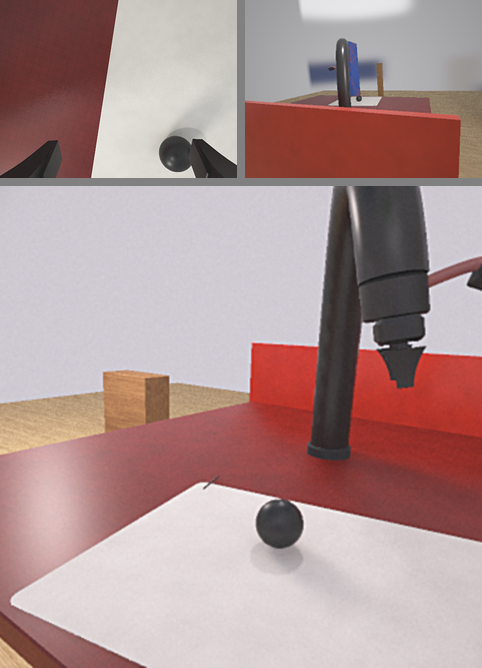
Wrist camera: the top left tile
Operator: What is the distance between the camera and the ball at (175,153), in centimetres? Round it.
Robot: 29cm.
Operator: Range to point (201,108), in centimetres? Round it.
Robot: 32cm.
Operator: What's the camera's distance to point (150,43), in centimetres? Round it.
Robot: 29cm.
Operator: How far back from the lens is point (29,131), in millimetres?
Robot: 342mm.
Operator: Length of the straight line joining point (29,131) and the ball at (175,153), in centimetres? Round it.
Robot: 25cm.
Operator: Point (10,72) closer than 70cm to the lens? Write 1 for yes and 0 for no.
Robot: 1
